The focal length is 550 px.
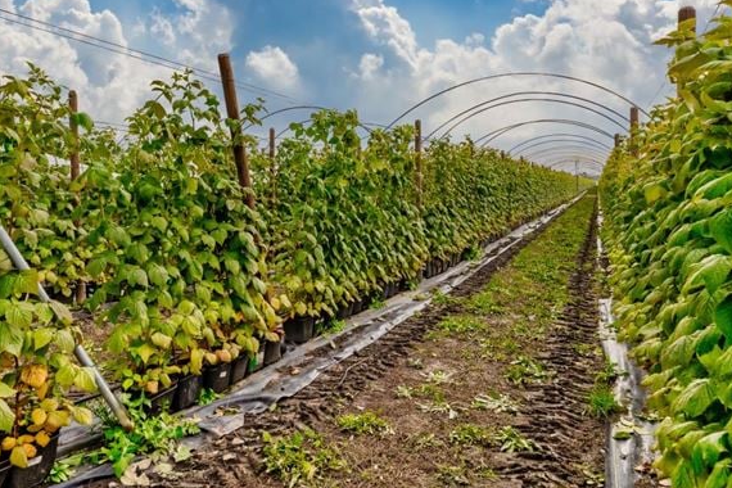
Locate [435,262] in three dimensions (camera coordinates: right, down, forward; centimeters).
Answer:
(114, 27, 960)

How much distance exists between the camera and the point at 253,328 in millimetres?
4231

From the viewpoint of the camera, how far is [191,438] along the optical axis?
11.5 ft

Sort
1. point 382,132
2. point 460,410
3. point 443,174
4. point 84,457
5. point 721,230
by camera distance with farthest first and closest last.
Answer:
point 443,174 → point 382,132 → point 460,410 → point 84,457 → point 721,230

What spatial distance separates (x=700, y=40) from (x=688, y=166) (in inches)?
20.7

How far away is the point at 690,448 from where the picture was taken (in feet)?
6.08

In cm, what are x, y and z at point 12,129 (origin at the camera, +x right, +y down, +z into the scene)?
(-174, -56, 251)

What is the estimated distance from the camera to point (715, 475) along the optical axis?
4.68 feet

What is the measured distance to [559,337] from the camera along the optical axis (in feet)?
18.9

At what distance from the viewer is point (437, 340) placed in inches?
219

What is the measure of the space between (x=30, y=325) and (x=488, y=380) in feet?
10.8

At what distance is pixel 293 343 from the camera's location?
211 inches

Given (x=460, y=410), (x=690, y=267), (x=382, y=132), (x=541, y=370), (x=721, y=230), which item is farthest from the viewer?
(x=382, y=132)

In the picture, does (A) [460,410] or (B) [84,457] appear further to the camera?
(A) [460,410]

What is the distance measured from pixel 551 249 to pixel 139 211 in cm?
972

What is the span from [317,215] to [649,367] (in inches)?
119

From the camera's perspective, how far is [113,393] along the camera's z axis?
133 inches

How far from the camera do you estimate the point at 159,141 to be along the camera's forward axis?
11.2 ft

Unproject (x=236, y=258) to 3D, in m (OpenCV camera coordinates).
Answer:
(-0.95, 0.09, 3.96)

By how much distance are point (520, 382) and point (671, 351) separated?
2.75 meters

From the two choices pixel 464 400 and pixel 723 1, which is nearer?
pixel 723 1

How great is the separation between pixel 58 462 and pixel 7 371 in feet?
2.28

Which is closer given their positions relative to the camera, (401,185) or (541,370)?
(541,370)
